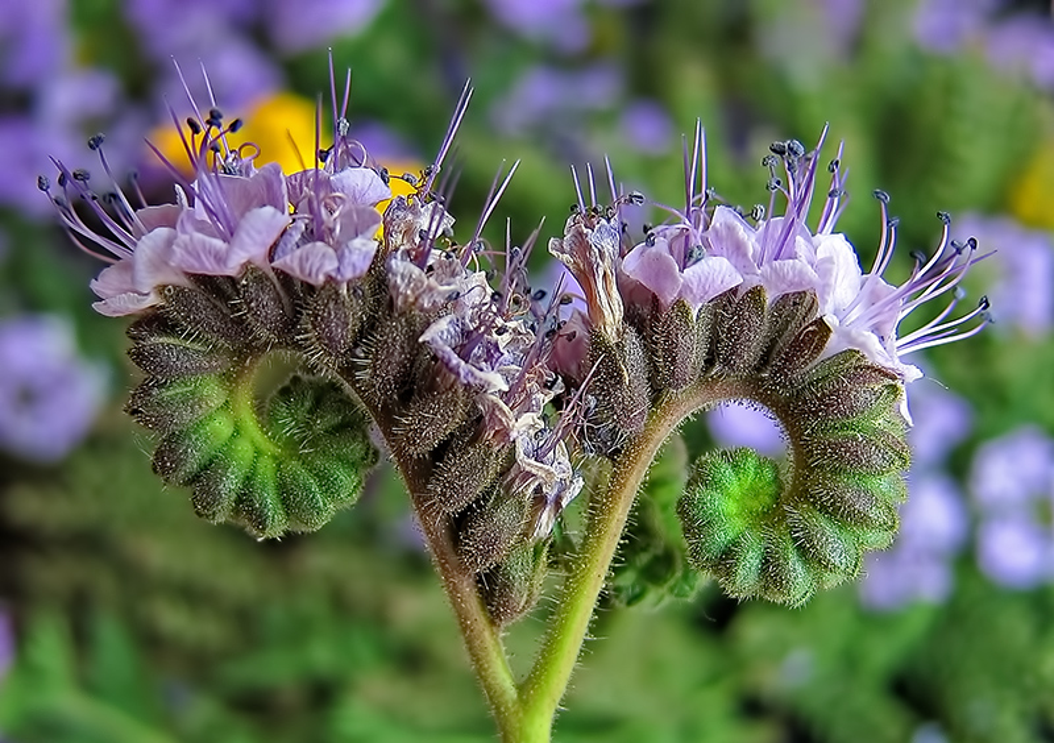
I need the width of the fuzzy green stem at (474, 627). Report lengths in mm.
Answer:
2 millimeters.
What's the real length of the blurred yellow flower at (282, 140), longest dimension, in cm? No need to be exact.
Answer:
3 centimeters.
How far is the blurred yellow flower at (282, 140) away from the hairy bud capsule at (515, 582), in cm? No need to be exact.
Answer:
8 centimeters.
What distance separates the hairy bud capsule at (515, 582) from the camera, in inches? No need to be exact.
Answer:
4 inches.
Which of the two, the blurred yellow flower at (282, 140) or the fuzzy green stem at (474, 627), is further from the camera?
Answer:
The blurred yellow flower.
